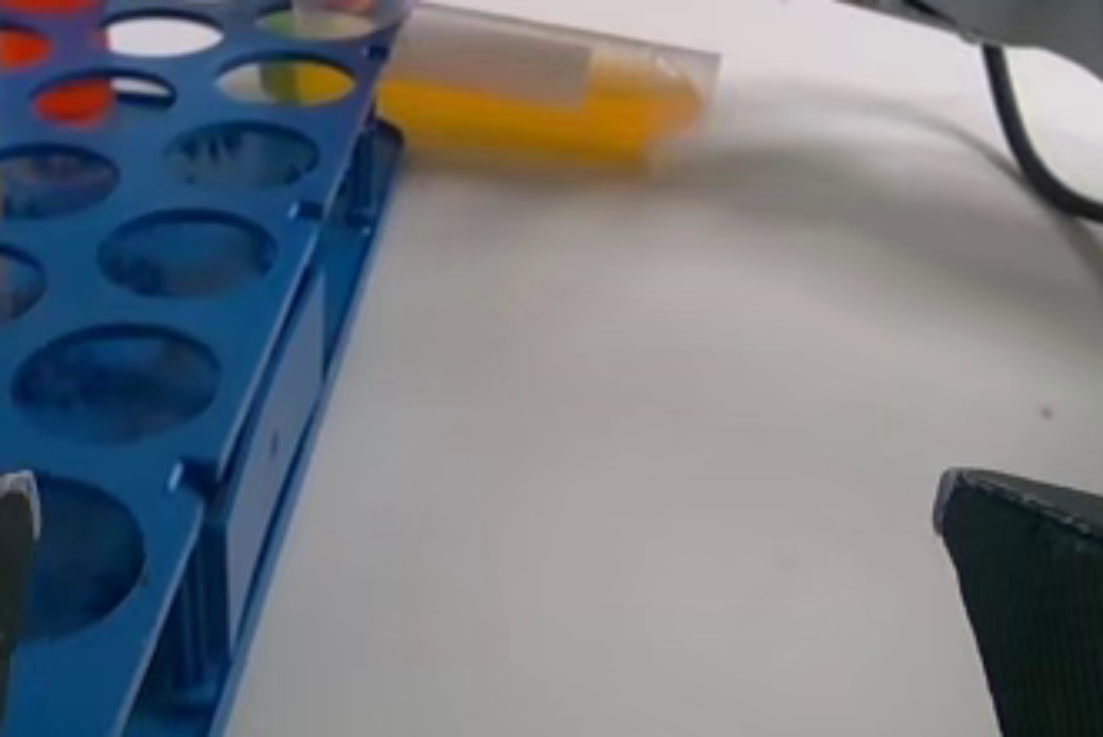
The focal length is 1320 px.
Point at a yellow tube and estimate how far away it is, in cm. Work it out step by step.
Pixel: (544, 111)
Opposite edges: (534, 163), (556, 28)
Apparent size = sqrt((556 - 534)^2 + (163 - 28)^2) = 137 px
Physical size: about 3.6 cm
Depth = focal length * physical size / apparent size = 1320 * 3.6 / 137 = 34.7 cm
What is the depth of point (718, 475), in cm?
24.0
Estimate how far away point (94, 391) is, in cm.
19.5
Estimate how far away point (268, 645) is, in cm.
20.4
